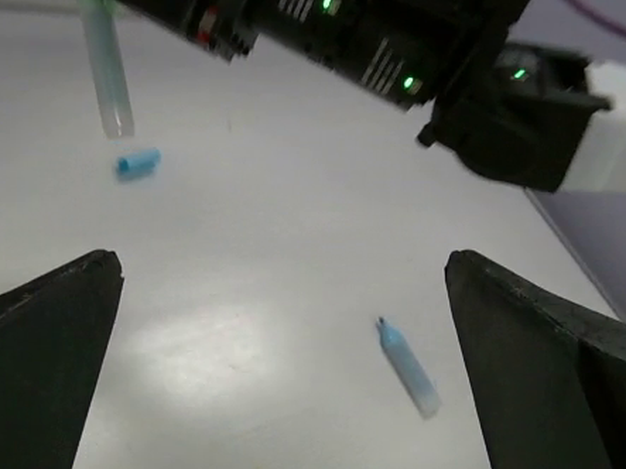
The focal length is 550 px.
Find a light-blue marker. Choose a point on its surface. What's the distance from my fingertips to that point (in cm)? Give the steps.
Where the fingertips would meet: at (281, 260), depth ~ 14.9 cm
Light-blue marker: at (394, 346), depth ~ 55.9 cm
Forward = object depth - fingertip depth = 55.9 - 14.9 = 41.0 cm
Right of the fingertips ~ 9.8 cm
Down from the fingertips ~ 13.2 cm
Distance = sqrt(forward**2 + right**2 + down**2) = sqrt(41.0**2 + 9.8**2 + 13.2**2) = 44.2 cm
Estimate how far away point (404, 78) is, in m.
0.30
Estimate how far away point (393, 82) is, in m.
0.30
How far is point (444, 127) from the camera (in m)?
0.29
